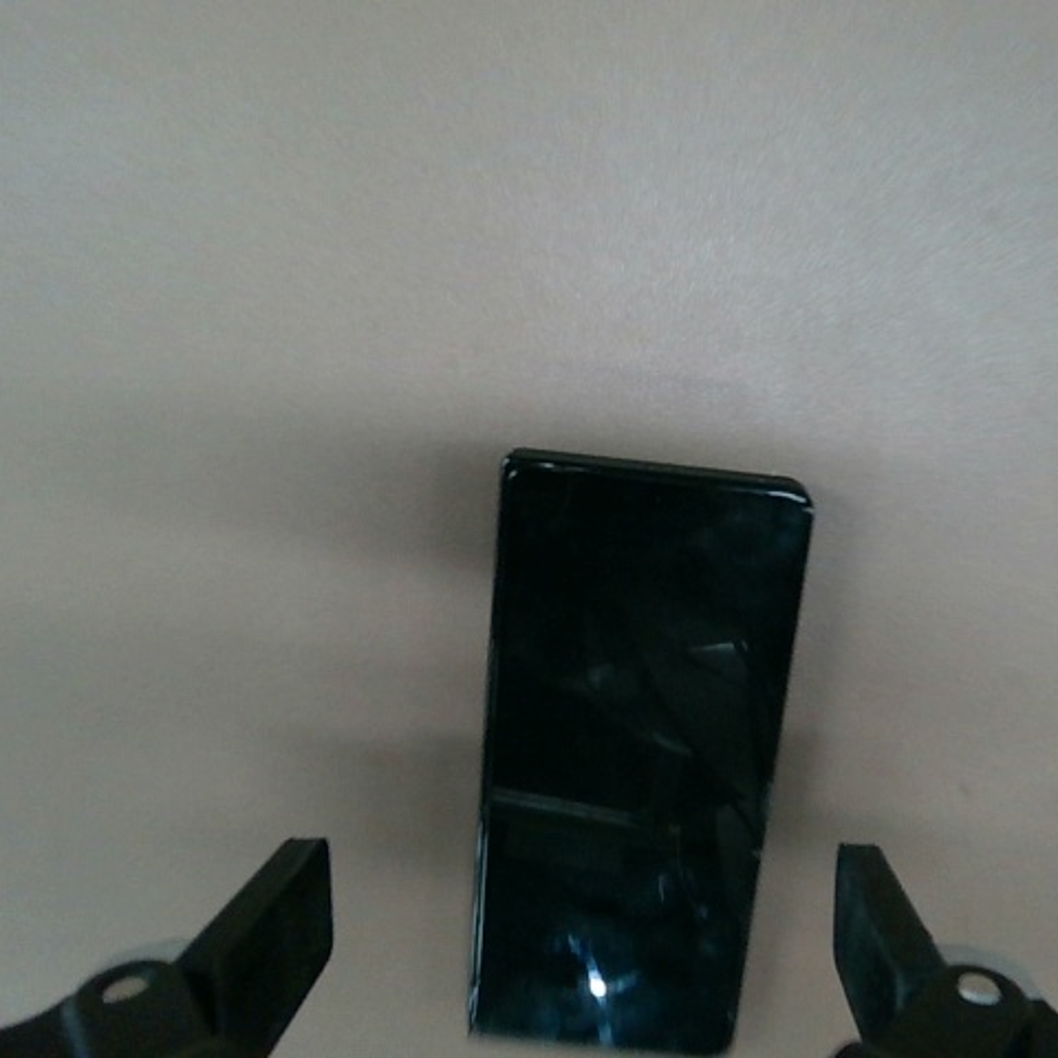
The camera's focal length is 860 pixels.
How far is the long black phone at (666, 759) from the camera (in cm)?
20.3
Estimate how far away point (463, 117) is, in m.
0.190
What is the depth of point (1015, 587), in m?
0.204
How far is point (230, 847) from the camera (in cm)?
22.7
